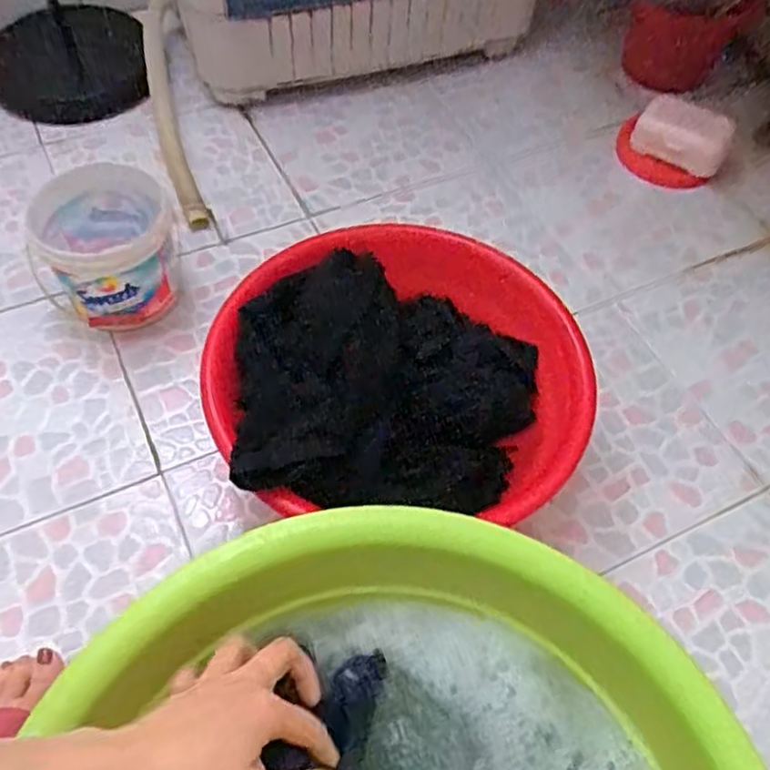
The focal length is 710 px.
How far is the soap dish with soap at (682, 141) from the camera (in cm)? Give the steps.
Opposite edges: (623, 124), (722, 163)
Real span ≈ 16.2 cm
Span in pixels = sqrt((722 - 623)^2 + (163 - 124)^2) = 106 px
Depth = focal length * real span / span in pixels = 710 * 16.2 / 106 = 108.5 cm
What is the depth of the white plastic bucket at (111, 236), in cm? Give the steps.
Opposite edges: (102, 162), (102, 329)
Real span ≈ 19.7 cm
Span in pixels = 329 - 162 = 167 px
Depth = focal length * real span / span in pixels = 710 * 19.7 / 167 = 83.8 cm
